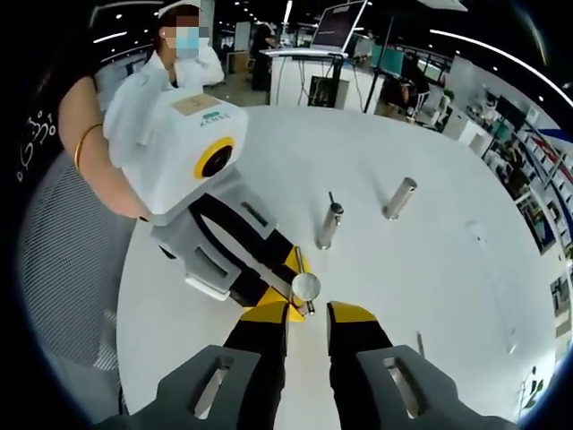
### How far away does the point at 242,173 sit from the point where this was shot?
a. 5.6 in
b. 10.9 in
b.

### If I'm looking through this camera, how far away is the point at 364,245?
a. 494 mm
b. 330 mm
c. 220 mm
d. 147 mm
c.

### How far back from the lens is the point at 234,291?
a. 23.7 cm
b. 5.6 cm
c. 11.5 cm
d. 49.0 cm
c.

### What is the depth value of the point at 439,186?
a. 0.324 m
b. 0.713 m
a.

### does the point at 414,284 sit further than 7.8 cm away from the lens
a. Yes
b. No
a.

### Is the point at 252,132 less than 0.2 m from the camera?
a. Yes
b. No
b.

